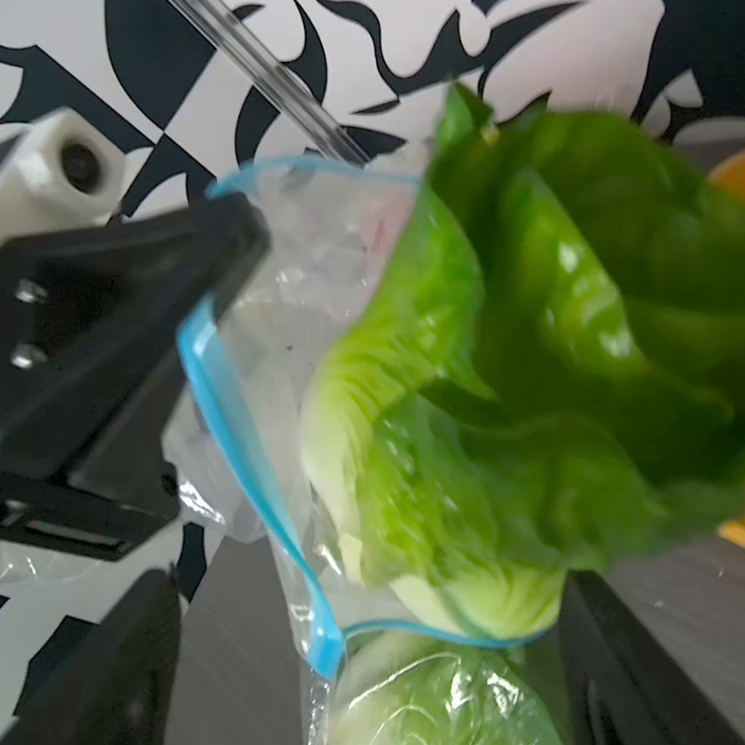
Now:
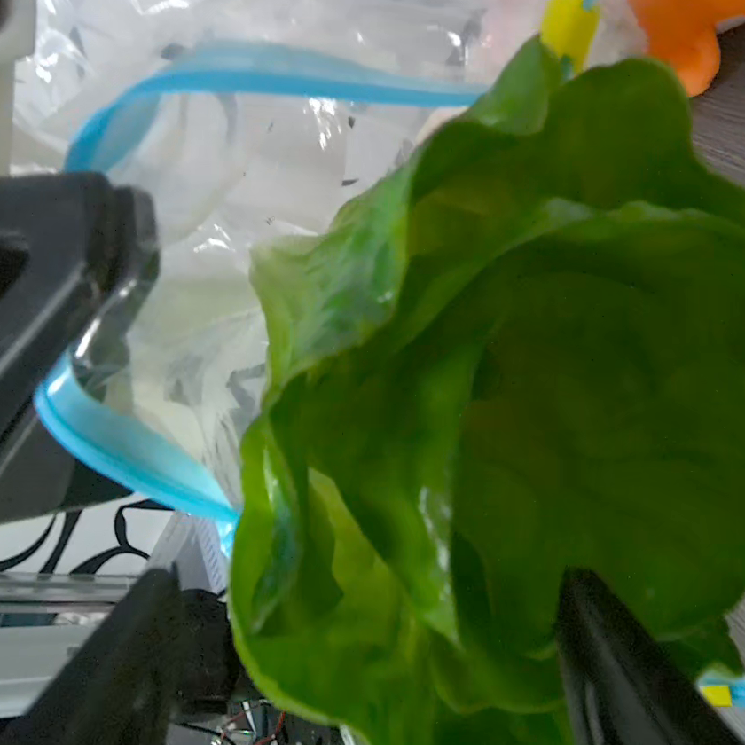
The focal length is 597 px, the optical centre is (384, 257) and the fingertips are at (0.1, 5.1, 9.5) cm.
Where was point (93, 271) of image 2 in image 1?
[242, 233]
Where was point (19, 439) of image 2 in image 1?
[157, 374]
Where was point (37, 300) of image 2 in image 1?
[200, 254]
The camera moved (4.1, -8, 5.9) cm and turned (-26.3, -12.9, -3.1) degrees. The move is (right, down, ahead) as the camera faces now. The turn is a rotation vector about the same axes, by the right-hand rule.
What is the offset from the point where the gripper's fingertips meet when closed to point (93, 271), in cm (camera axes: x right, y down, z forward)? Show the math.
Same point in image 1: (242, 233)
Lens distortion: small
Without the rotation = (242, 233) rotated by (26.3, 12.9, 3.1) degrees = (381, -69)
Disparity in y = -69 - 271 = -340 px
Pixels from centre = -69 - 257 = -326 px
Depth = (focal length * move down - pixels from centre * move ahead) / disparity = (597 * (-8) - (-326) * 5.9) / (-340) = (-4776 - (-1923.4)) / (-340) = -2852.6 / (-340) = 8.4 cm
Right of the camera = (x - centre x) * depth / focal length = (93 - 384) * 8.4 / 597 = -4.1 cm
Down from the camera = (y - centre y) * depth / focal length = (271 - 257) * 8.4 / 597 = 0.2 cm
Offset = (right, down, depth) - fingertips = (-4.1, 0.2, 8.4) - (0.1, 5.1, 9.5) = (-4.2, -4.9, -1.1) cm
Between the fingers? no
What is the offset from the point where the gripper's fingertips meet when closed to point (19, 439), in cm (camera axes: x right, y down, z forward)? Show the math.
Same point in image 1: (157, 374)
Lens distortion: small
Without the rotation = (157, 374) rotated by (26.3, 12.9, 3.1) degrees = (302, 86)
Disparity in y = 86 - 439 = -353 px
Pixels from centre = 86 - 257 = -171 px
Depth = (focal length * move down - pixels from centre * move ahead) / disparity = (597 * (-8) - (-171) * 5.9) / (-353) = (-4776 - (-1008.9)) / (-353) = -3767.1 / (-353) = 10.7 cm
Right of the camera ~ -6.5 cm
Down from the camera ~ 3.0 cm
Offset = (right, down, depth) - fingertips = (-6.5, 3.0, 10.7) - (0.1, 5.1, 9.5) = (-6.6, -2.1, 1.2) cm
Between the fingers? no
